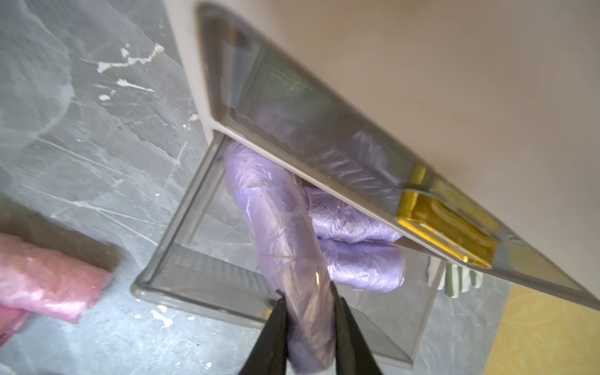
**Question:** Distance of the lilac roll at <367, 266> from the gripper fingertips in centimetres?
**Answer:** About 9.2 centimetres

